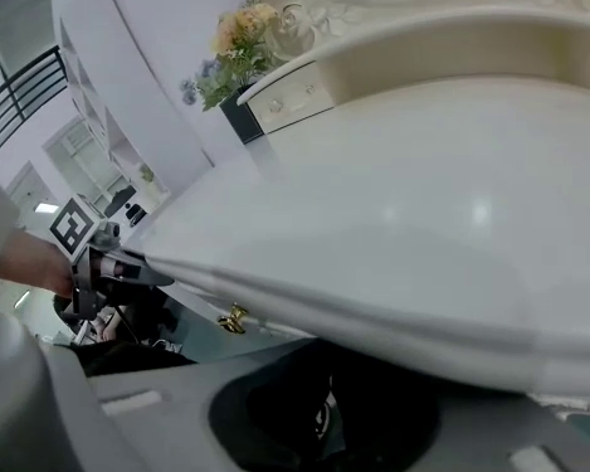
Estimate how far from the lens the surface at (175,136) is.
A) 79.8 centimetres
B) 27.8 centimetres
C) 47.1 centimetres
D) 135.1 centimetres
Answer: A) 79.8 centimetres
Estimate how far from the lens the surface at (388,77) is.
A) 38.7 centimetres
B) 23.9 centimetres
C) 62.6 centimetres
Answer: B) 23.9 centimetres
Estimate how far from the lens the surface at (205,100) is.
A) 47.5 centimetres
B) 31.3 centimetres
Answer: A) 47.5 centimetres
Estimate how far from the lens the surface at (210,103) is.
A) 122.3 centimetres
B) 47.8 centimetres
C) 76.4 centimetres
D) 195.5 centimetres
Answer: B) 47.8 centimetres
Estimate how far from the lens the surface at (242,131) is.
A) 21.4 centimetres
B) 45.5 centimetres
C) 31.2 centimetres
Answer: B) 45.5 centimetres
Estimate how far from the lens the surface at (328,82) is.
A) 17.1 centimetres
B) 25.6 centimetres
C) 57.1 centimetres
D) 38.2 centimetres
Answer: B) 25.6 centimetres
